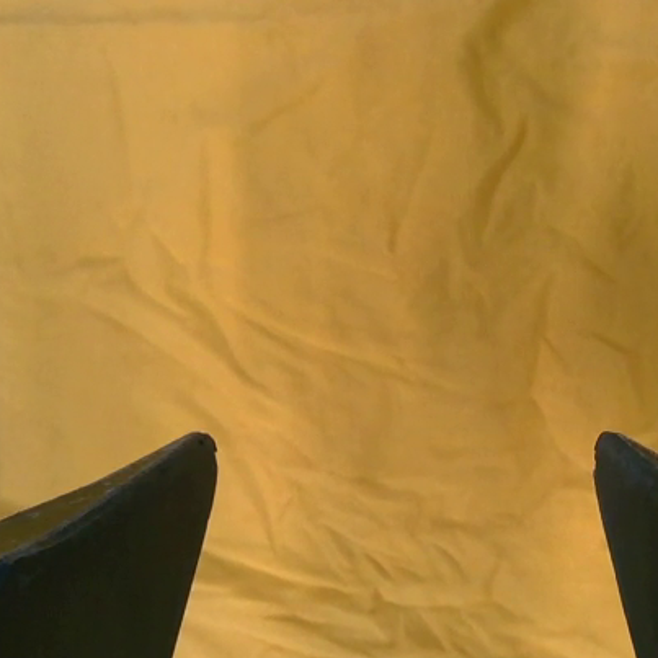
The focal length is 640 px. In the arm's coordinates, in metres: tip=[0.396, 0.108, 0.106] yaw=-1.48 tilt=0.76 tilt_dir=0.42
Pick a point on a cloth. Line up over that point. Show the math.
Cloth: at (404, 229)
Where the gripper would land: (477, 382)
Gap right in the picture ≈ -0.027 m
Gap up in the picture ≈ 0.054 m
Picture right, in the arm's axes = (cos(yaw), sin(yaw)) = (cos(-1.48), sin(-1.48)) = (0.091, -0.996)
Picture up, in the arm's axes = (-sin(yaw), cos(yaw)) = (0.996, 0.091)
Move = gap right × picture right + gap up × picture up = -0.027 × (0.091, -0.996) + 0.054 × (0.996, 0.091) = (0.051, 0.032) m
Goal = tip + move = (0.396, 0.108) + (0.051, 0.032) = (0.447, 0.140) m
Distance to move = √(0.051² + 0.032²) = 0.060 m
Lined up before moving (within 0.02 m)? 0.060 ≥ 0.02, so no
